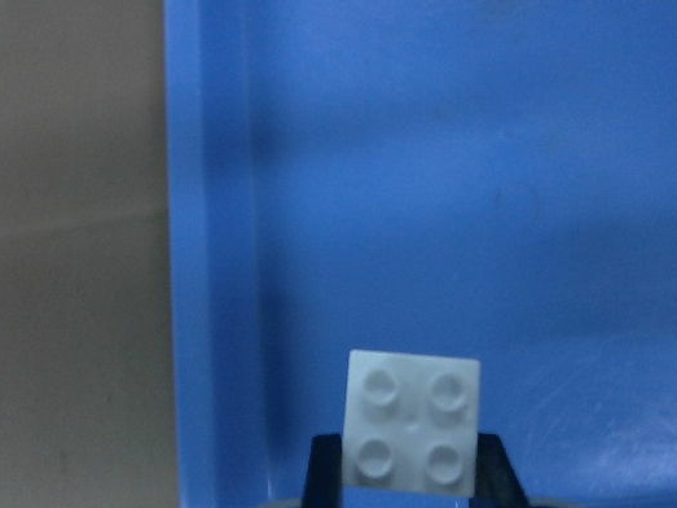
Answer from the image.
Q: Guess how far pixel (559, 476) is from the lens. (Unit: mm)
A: Somewhere near 222 mm.
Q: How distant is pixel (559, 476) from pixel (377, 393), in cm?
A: About 11.6 cm, straight-line.
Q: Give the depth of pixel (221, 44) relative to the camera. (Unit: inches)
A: It's about 10.2 in away.
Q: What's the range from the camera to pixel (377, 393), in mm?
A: I'd estimate 147 mm.
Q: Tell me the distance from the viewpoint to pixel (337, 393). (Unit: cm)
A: Around 23.5 cm.
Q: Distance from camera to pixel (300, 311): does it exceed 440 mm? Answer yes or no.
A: no
